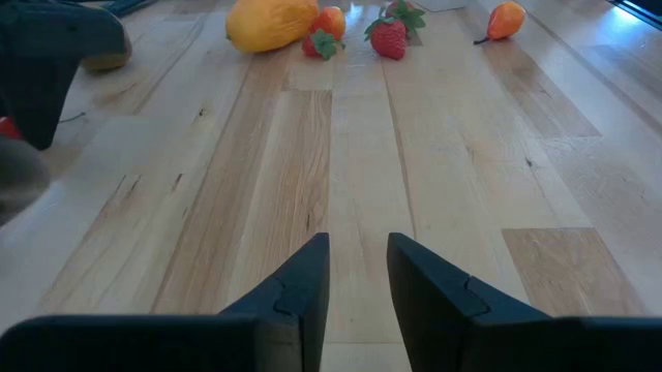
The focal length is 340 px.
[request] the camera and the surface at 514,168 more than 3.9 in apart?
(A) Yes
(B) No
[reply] (A) Yes
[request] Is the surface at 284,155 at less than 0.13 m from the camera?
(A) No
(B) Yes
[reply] (A) No
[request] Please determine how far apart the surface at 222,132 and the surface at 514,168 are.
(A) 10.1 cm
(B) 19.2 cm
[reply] (B) 19.2 cm
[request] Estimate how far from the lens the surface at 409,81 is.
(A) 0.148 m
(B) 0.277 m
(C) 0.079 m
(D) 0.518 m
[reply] (B) 0.277 m
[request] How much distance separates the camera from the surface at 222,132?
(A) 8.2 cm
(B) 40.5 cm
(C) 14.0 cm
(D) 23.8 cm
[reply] (D) 23.8 cm
